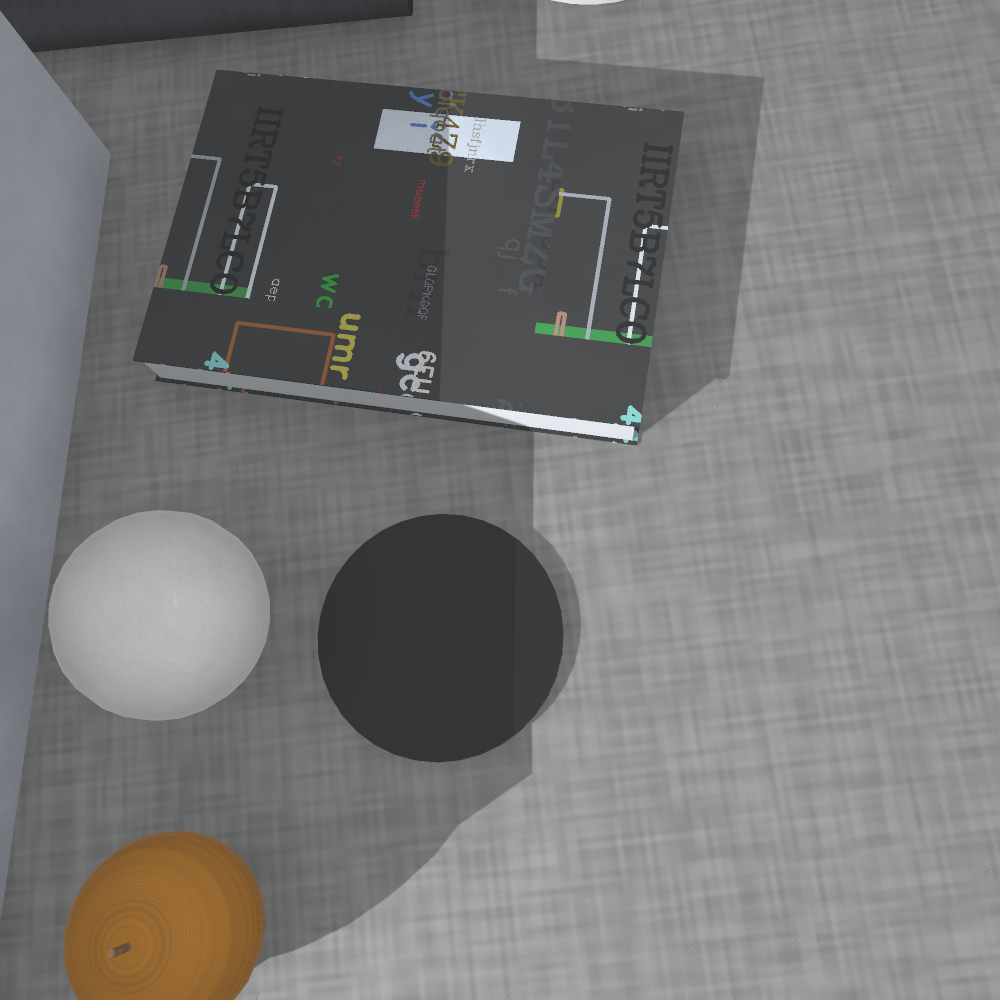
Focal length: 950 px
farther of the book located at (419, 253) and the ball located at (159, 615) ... the book
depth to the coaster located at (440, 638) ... 35.5 centimetres
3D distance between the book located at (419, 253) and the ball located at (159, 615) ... 17.4 centimetres
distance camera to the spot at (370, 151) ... 39.4 centimetres
